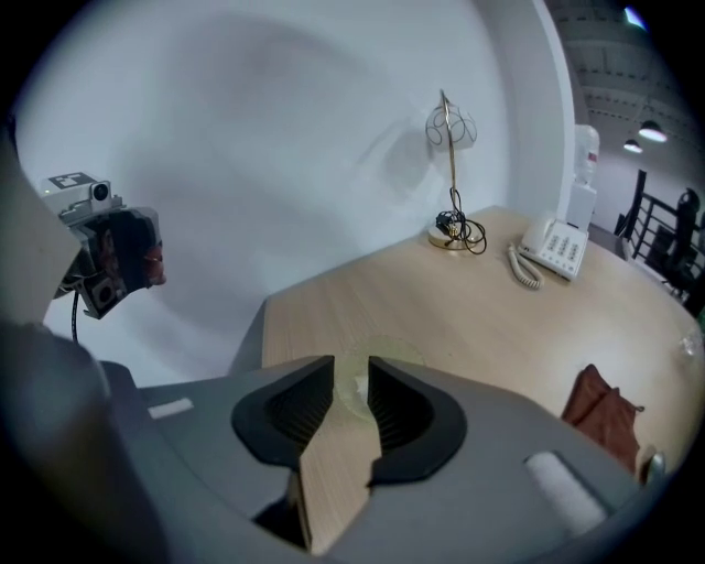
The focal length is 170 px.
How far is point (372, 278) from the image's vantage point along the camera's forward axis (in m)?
0.402

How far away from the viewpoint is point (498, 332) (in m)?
0.208

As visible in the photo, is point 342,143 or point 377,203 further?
point 377,203

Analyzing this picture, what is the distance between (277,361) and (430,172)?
2.074ft

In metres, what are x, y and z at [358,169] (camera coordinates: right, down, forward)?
(0.012, -0.272, 0.373)

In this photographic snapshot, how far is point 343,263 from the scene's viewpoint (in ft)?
1.605

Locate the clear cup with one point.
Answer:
(402, 350)

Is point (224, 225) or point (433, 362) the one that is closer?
point (433, 362)

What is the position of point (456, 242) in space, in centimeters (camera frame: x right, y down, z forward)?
(27.7, -9.4, 40.2)

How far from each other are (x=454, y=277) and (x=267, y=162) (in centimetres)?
48.2

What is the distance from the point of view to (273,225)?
14.58 inches

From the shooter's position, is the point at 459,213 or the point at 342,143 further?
the point at 459,213

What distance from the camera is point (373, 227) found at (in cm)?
46.9

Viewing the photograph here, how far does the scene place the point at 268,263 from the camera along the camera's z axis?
409 mm

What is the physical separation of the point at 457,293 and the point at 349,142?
41.6cm

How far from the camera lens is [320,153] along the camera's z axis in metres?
0.326

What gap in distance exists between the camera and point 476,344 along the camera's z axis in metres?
0.208

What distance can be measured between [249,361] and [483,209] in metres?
1.139
